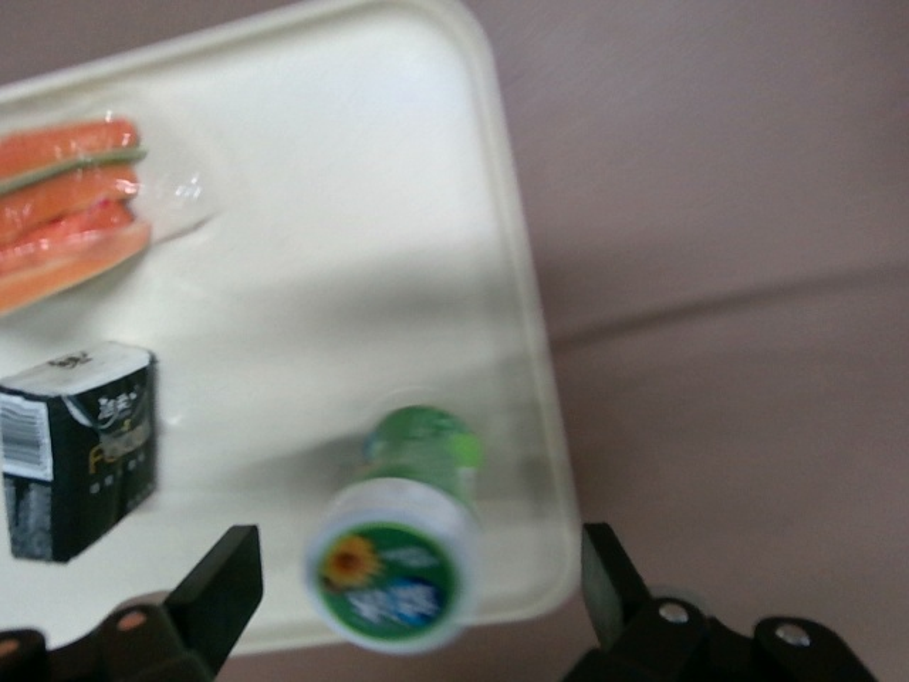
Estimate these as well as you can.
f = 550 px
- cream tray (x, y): (355, 255)
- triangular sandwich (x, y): Not in the image
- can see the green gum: Yes
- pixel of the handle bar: No handle bar in this image
